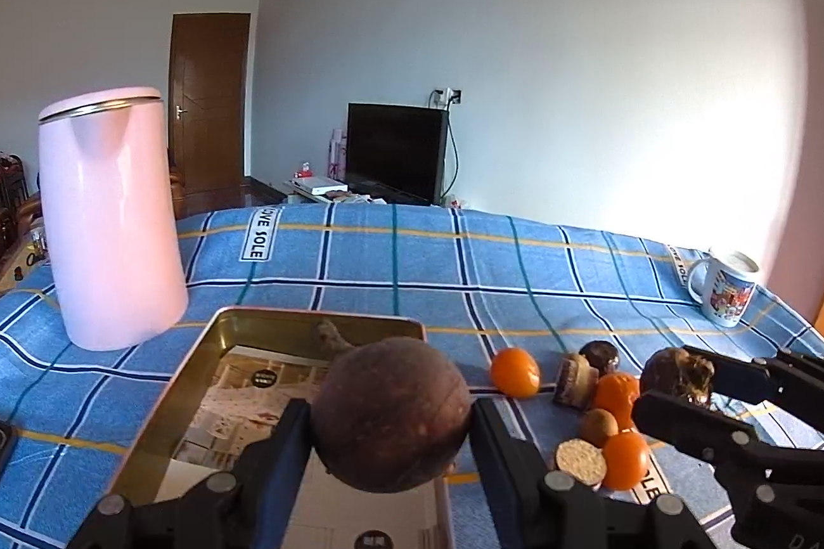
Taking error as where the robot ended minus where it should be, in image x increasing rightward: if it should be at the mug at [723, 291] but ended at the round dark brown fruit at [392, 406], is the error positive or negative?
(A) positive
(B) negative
B
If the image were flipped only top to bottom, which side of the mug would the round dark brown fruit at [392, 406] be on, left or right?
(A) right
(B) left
B
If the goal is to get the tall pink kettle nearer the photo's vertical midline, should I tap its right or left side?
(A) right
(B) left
B
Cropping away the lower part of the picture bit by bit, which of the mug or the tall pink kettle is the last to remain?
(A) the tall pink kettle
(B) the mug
A
